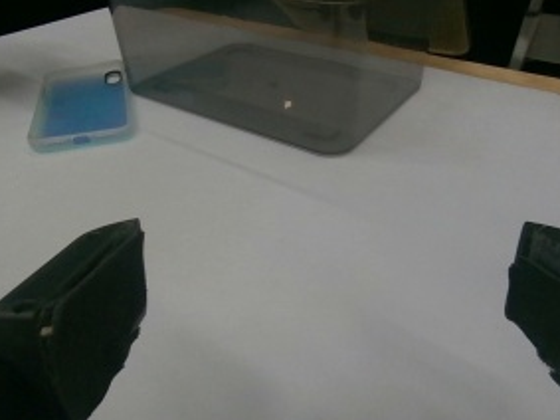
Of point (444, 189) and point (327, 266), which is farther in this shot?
point (444, 189)

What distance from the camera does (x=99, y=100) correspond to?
0.375 m

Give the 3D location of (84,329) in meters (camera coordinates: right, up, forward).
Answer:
(-0.031, -0.019, 0.068)

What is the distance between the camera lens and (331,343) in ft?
0.598

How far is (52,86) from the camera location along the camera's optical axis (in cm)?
40.6

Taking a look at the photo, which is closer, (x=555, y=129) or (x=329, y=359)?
(x=329, y=359)

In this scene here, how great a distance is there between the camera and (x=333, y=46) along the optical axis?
25.0 cm

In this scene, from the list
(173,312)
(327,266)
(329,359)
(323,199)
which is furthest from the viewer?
(323,199)

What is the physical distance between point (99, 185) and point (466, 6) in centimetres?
36.2

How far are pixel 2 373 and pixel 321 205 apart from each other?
0.681 feet

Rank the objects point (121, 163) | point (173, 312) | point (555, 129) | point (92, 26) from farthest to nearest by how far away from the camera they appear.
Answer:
point (92, 26) → point (555, 129) → point (121, 163) → point (173, 312)

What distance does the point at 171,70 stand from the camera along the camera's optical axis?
13.38 inches

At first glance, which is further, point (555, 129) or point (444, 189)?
point (555, 129)

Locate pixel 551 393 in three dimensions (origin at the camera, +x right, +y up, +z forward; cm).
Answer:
(10.5, -7.1, 16.3)

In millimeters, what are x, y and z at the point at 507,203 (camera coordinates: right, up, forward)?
(136, 4, 255)

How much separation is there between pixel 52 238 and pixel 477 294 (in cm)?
22.3

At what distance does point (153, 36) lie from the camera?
33.1 centimetres

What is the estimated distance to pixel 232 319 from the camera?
0.633ft

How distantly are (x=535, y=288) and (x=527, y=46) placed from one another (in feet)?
5.730

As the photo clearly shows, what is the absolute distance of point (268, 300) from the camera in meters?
0.201

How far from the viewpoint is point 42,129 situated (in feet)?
1.104

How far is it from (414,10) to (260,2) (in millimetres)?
120

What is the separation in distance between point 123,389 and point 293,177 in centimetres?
16.1
